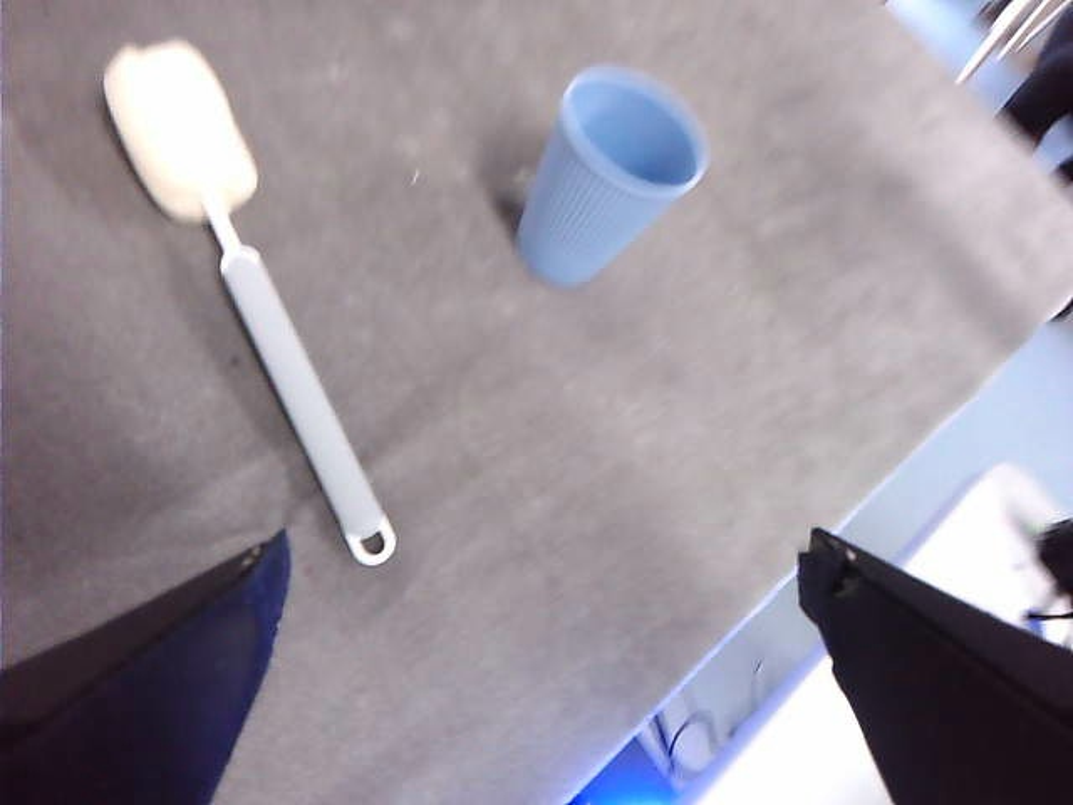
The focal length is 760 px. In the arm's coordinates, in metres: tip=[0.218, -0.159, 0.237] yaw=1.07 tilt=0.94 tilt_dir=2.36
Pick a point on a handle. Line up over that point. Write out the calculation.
Handle: at (362, 520)
Spot straight below the gripper: (356, 730)
Offset right in the picture ≈ -0.009 m
Offset up in the picture ≈ 0.086 m
Picture right, in the arm's axes = (cos(yaw), sin(yaw)) = (cos(1.07), sin(1.07)) = (0.480, 0.877)
Picture up, in the arm's axes = (-sin(yaw), cos(yaw)) = (-0.877, 0.480)
Move = offset right × picture right + offset up × picture up = -0.009 × (0.480, 0.877) + 0.086 × (-0.877, 0.480) = (-0.080, 0.033) m
New position = tip + move = (0.218, -0.159) + (-0.080, 0.033) = (0.138, -0.126) m
Length of the move = √((-0.080)² + 0.033²) = 0.087 m
Already lined up (within 0.02 m)? 0.087 ≥ 0.02, so no
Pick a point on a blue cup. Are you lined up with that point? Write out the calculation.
Blue cup: at (624, 151)
Spot straight below the gripper: (356, 730)
Offset right in the picture ≈ 0.098 m
Offset up in the picture ≈ 0.290 m
Picture right, in the arm's axes = (cos(yaw), sin(yaw)) = (cos(1.07), sin(1.07)) = (0.480, 0.877)
Picture up, in the arm's axes = (-sin(yaw), cos(yaw)) = (-0.877, 0.480)
Move = offset right × picture right + offset up × picture up = 0.098 × (0.480, 0.877) + 0.290 × (-0.877, 0.480) = (-0.207, 0.225) m
New position = tip + move = (0.218, -0.159) + (-0.207, 0.225) = (0.011, 0.066) m
Length of the move = √((-0.207)² + 0.225²) = 0.306 m
Lined up (within 0.02 m)? 0.306 ≥ 0.02, so no
